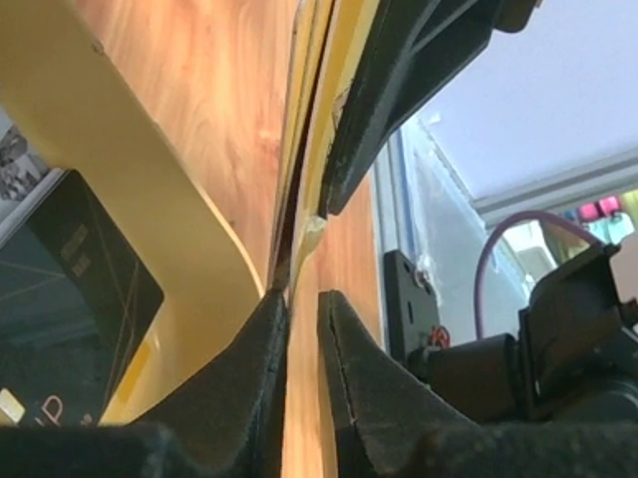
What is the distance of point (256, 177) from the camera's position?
34.6cm

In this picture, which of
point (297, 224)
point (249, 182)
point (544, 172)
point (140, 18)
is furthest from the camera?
point (544, 172)

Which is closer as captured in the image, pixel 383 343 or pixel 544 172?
pixel 383 343

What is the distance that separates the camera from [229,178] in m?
0.32

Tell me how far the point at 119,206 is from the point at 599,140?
1.961ft

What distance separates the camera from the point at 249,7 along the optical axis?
0.40m

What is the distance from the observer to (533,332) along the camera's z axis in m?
0.40

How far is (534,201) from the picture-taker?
0.75 metres

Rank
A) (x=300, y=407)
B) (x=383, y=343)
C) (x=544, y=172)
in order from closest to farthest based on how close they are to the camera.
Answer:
(x=300, y=407) < (x=383, y=343) < (x=544, y=172)

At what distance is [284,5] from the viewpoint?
448 mm

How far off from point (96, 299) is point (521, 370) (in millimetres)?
267

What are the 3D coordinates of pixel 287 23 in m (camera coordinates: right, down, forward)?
(-0.020, -0.136, 0.443)

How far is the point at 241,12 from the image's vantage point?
0.39 meters

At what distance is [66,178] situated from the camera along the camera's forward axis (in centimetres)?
21.2

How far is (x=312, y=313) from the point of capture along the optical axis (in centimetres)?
35.7

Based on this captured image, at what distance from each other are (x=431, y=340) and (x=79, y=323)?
1.002 feet

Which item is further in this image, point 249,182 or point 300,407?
point 249,182

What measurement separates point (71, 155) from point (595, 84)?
1.824 ft

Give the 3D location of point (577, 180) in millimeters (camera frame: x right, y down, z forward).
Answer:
(269, -61, 740)

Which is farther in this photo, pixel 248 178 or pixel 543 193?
pixel 543 193

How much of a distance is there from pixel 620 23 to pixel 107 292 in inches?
20.89

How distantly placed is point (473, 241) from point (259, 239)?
41.4 centimetres

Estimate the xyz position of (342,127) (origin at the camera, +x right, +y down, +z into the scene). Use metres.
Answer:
(0.005, -0.025, 0.156)
